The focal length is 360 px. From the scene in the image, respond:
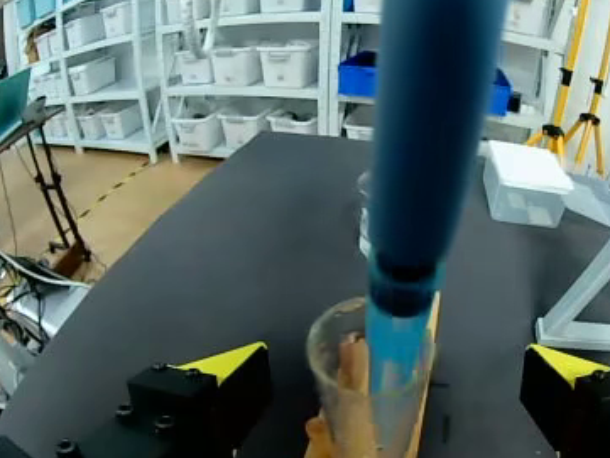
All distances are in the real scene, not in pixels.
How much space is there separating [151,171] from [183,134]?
38.7 cm

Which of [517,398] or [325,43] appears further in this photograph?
[325,43]

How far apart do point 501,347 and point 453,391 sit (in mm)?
65

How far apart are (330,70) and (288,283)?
1593mm

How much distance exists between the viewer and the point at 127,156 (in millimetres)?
2702

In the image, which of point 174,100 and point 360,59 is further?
point 174,100

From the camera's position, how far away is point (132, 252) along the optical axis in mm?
418

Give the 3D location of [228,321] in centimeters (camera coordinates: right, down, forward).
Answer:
(-7.5, 8.6, 32.6)

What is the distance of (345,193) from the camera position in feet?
1.621

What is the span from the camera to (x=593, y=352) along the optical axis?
235 mm

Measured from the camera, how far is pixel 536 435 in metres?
0.193

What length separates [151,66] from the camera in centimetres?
258.1

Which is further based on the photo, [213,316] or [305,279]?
[305,279]

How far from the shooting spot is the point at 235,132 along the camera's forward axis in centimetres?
216.4

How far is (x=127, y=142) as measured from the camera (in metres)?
2.606

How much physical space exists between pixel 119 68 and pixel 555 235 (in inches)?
138.49

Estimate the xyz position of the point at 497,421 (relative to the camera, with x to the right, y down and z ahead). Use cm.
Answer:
(13.5, 14.9, 21.1)

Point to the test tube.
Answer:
(359,430)
